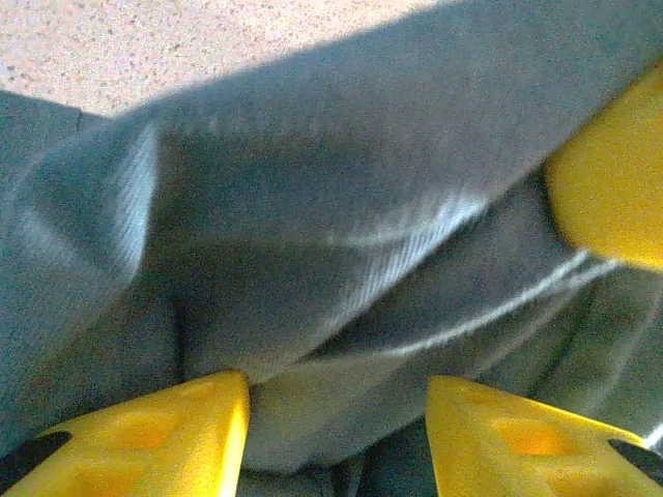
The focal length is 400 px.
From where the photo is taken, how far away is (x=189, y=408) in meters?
0.072

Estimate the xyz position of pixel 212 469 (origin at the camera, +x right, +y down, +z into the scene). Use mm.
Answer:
(-21, 39, 71)

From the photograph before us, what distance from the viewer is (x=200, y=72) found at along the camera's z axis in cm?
30.4

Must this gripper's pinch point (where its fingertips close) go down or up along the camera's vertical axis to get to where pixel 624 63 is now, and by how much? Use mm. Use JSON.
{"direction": "up", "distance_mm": 60}

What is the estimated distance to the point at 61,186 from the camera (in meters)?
0.063

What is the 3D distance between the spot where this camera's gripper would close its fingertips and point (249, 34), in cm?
33.1

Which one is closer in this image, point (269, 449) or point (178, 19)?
point (269, 449)

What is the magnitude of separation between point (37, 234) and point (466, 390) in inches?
3.16

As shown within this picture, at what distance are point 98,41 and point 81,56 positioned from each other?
1.9cm

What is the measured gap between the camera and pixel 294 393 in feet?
0.294

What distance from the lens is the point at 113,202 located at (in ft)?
0.202

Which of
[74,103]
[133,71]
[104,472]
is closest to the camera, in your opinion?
[104,472]

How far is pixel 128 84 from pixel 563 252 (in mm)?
302

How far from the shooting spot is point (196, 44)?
1.035ft

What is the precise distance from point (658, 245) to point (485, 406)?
0.039 metres

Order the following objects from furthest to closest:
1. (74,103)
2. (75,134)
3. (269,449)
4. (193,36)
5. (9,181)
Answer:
(193,36)
(74,103)
(75,134)
(9,181)
(269,449)

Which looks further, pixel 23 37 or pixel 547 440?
pixel 23 37

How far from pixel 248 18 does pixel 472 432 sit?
37.2cm

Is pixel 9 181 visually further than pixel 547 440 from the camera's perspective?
Yes

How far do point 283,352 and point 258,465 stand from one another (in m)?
0.044

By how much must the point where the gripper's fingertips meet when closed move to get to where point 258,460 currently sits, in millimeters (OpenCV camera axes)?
(-20, 19, 8)

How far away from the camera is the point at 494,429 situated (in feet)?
0.219

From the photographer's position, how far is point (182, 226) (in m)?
0.071

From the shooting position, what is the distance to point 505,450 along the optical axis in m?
0.060

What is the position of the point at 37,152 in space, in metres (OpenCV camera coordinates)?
(-0.164, -0.053, 0.222)

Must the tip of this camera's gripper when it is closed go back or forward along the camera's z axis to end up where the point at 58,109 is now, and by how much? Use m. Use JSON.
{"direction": "forward", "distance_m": 0.148}

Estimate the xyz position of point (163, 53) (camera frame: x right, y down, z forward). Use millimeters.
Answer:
(-127, -147, 302)
